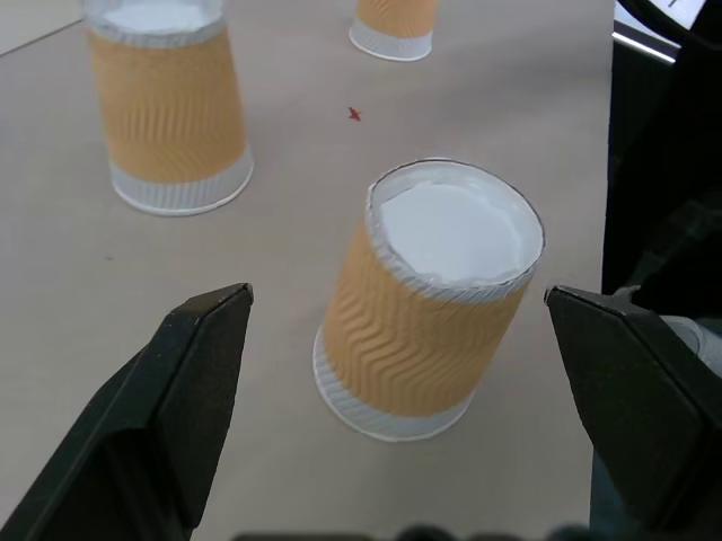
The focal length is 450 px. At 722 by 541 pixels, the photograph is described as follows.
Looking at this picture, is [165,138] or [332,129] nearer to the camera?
[165,138]

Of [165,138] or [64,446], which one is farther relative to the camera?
[165,138]

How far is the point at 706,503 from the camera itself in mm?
60

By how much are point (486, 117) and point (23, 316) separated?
29.5 cm

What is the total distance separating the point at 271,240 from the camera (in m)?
0.216

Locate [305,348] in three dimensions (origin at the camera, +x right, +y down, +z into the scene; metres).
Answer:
(-0.023, 0.032, 0.183)

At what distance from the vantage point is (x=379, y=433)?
164 mm

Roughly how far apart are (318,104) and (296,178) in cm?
7.8

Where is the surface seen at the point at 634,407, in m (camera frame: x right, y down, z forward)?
(0.045, 0.022, 0.072)

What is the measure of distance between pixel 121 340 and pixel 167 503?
12.7cm

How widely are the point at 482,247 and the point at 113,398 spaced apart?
94 mm

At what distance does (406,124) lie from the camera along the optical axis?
29.6 centimetres

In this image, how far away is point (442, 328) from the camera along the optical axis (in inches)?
4.84

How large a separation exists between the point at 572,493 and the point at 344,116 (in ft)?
0.794

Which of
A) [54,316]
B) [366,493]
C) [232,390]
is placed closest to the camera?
[232,390]

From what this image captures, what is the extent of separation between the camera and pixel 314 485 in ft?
0.497

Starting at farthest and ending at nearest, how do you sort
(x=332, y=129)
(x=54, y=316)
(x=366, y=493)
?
1. (x=332, y=129)
2. (x=54, y=316)
3. (x=366, y=493)

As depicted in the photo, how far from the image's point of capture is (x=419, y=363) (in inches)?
5.29

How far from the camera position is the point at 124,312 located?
0.596ft

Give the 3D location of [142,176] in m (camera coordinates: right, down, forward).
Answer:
(-0.100, -0.044, 0.202)

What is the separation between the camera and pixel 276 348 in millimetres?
181

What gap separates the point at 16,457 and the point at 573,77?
443 millimetres

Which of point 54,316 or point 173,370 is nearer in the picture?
point 173,370
